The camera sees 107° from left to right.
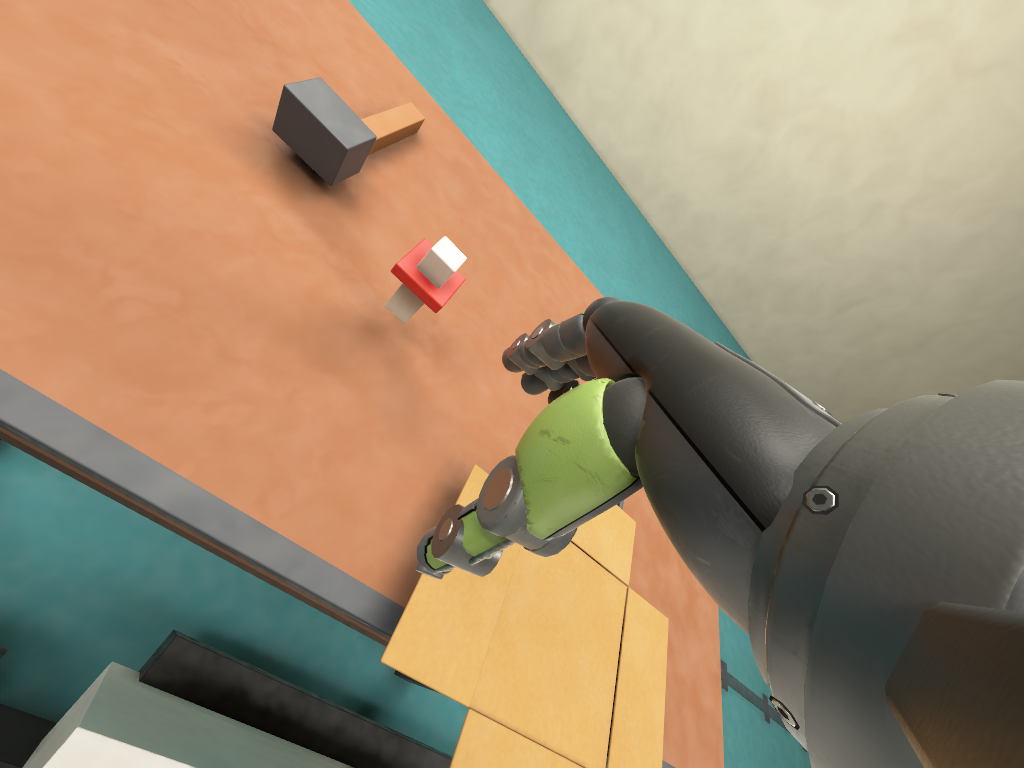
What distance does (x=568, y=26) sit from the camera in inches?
132.59

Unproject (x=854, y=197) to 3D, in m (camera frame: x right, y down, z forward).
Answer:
(3.177, -1.730, 3.520)

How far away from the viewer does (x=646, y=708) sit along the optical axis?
0.43 meters

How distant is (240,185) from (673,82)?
4.27 meters

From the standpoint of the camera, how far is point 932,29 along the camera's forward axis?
2.75 metres

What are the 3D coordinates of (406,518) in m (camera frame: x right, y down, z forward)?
(-0.101, 0.129, 0.364)

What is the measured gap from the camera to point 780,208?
3761 mm

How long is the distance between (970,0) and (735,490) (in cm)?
483.1

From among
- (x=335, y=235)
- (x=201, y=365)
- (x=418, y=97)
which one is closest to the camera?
(x=201, y=365)

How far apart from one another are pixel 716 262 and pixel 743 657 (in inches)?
147.49

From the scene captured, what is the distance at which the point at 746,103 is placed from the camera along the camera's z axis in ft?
10.92

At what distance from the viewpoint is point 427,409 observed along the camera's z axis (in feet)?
1.39

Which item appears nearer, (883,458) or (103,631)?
(883,458)

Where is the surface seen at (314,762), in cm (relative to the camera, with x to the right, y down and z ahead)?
(-34.4, 65.9, 66.1)

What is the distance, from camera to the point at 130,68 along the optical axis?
0.35 m

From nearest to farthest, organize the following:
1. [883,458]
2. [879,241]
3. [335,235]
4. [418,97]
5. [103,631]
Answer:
[883,458], [335,235], [418,97], [103,631], [879,241]

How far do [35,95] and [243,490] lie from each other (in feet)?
1.15

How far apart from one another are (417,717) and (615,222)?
12.181 ft

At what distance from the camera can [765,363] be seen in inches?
194.19

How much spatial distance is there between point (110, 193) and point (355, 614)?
0.39m

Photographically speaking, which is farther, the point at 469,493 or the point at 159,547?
the point at 159,547

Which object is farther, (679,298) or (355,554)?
(679,298)

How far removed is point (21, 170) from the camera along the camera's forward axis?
27.5 centimetres
